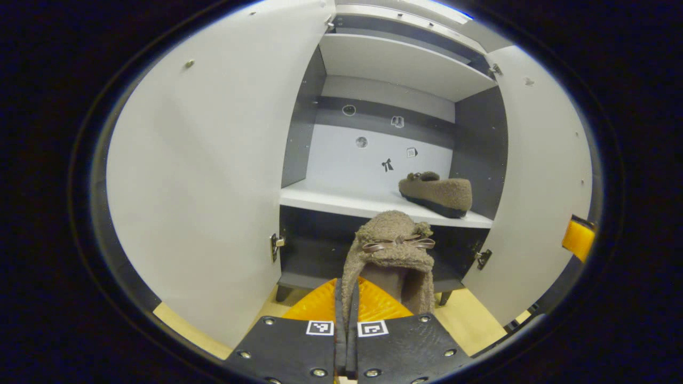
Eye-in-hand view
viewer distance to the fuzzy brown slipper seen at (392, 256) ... 5.0 in
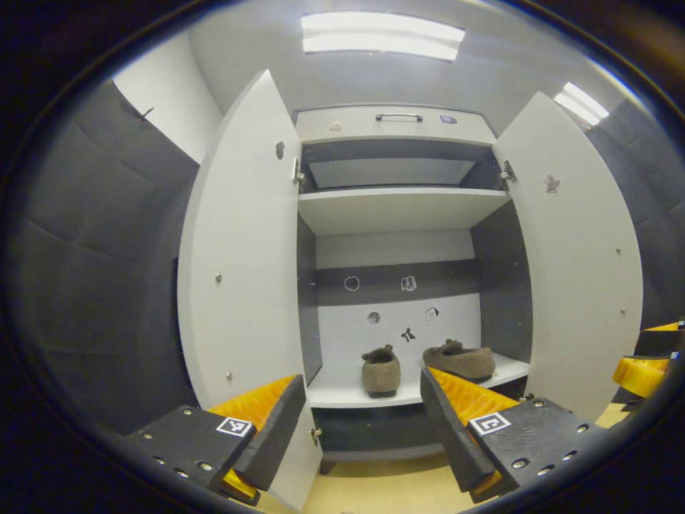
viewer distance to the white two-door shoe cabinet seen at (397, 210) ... 21.5 in
